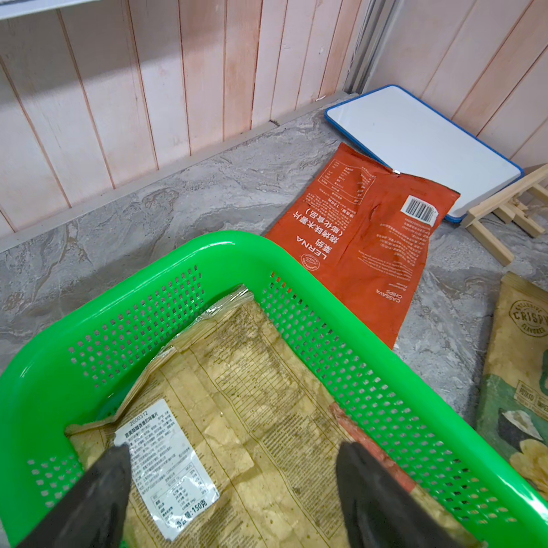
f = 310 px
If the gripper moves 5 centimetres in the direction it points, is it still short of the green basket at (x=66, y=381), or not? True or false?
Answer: true
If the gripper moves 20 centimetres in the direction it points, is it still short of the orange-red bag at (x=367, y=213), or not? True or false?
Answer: true
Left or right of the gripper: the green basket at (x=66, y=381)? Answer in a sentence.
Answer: The lateral correction needed for the green basket at (x=66, y=381) is to the left.
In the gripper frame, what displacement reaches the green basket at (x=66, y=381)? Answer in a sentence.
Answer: In the gripper frame, the offset from the fingertips to the green basket at (x=66, y=381) is 13.4 centimetres left, 9.0 centimetres down and 12.3 centimetres forward.
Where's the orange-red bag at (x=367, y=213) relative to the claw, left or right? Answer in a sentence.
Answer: The side of the gripper that the orange-red bag at (x=367, y=213) is on is the right.
